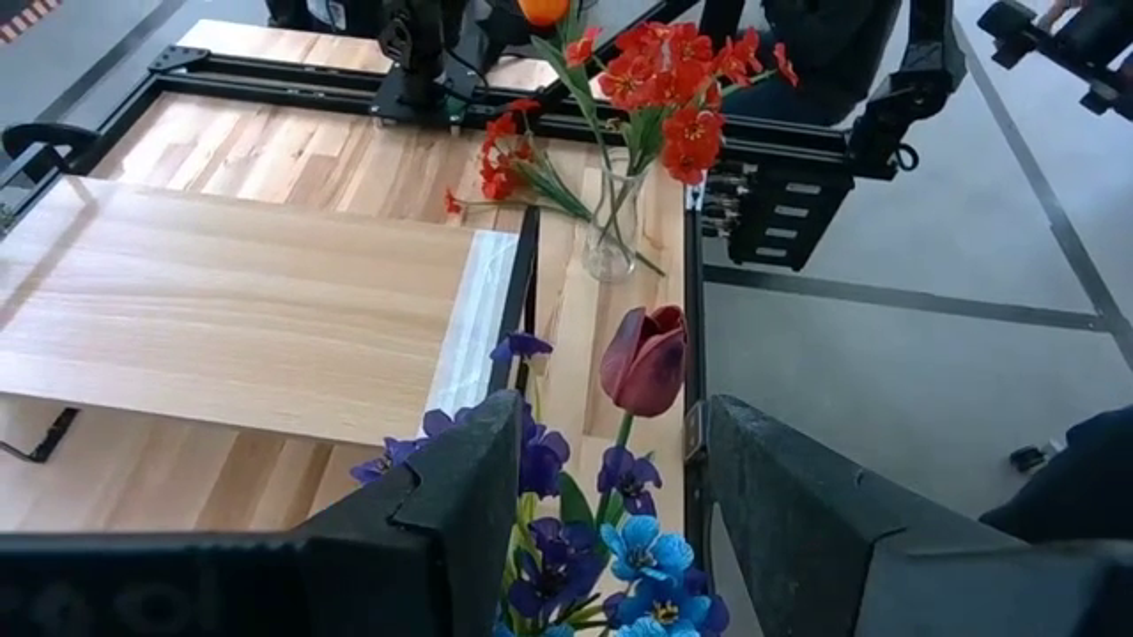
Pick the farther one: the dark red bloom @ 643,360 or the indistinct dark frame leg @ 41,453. indistinct dark frame leg
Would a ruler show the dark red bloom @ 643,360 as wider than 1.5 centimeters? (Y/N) Y
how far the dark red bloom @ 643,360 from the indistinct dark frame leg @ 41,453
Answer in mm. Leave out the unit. 560
